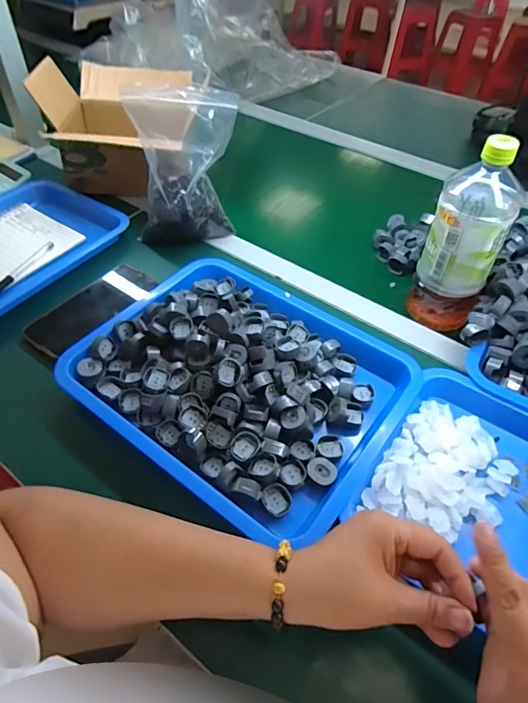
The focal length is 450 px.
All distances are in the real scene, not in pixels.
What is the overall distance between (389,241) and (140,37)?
2.948ft

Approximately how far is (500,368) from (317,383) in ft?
0.64

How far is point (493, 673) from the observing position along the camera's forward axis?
0.27 meters

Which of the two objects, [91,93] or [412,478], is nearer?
[412,478]

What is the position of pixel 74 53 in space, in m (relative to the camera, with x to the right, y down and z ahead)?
(-0.468, -0.737, 1.112)

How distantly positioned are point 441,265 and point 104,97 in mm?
644

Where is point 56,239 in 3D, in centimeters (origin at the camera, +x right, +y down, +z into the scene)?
(-29.6, -16.1, 64.4)

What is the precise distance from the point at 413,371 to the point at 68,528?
0.36 m

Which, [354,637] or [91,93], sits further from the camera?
[91,93]

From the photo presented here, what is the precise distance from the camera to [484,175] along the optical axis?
0.46 meters

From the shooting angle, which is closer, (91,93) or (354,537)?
(354,537)

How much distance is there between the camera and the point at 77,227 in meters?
0.72

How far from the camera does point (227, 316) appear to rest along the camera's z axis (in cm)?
49.2

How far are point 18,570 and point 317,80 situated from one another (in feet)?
3.96

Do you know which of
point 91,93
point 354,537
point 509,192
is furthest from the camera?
point 91,93

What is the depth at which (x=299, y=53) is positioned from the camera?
1.16m

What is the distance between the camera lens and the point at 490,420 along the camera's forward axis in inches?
19.20

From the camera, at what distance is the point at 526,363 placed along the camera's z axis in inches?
18.50

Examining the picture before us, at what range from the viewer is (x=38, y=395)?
51.3cm

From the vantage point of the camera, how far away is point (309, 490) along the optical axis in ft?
1.39

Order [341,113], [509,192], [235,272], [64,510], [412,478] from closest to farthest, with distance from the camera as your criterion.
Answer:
[64,510], [412,478], [509,192], [235,272], [341,113]

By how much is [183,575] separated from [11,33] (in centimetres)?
83.3

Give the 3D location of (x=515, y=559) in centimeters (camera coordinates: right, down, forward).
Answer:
(21.8, 18.0, 39.1)
